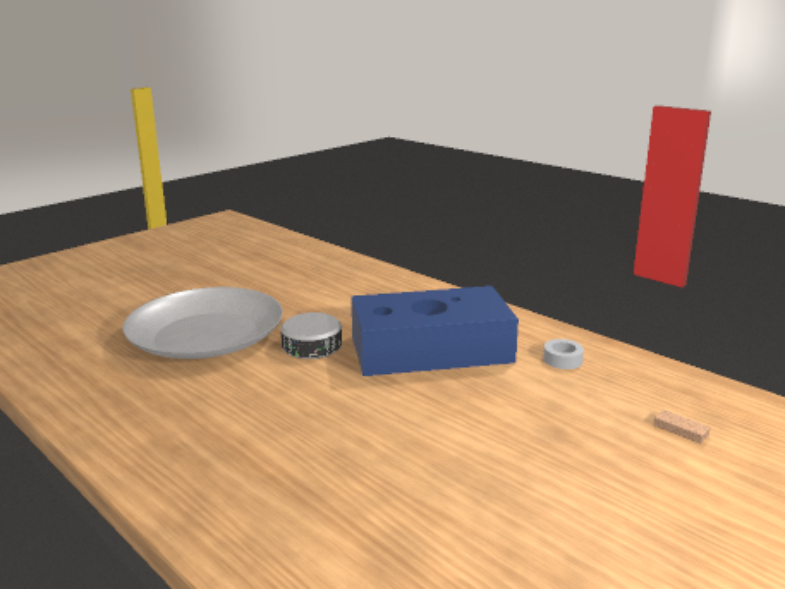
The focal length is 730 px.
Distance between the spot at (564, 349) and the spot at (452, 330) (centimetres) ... 16.8 cm
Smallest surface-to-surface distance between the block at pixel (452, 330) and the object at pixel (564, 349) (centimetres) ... 3.9 cm
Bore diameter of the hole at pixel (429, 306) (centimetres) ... 5.2 cm
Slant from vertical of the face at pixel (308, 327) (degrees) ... 89°
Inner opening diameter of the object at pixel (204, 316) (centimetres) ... 22.2 cm
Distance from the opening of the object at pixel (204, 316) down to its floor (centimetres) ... 2.8 cm
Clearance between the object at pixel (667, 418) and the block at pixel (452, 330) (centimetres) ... 19.9 cm
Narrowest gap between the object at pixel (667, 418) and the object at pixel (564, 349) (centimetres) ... 13.8 cm
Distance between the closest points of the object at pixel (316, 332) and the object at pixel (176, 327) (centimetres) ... 0.8 cm
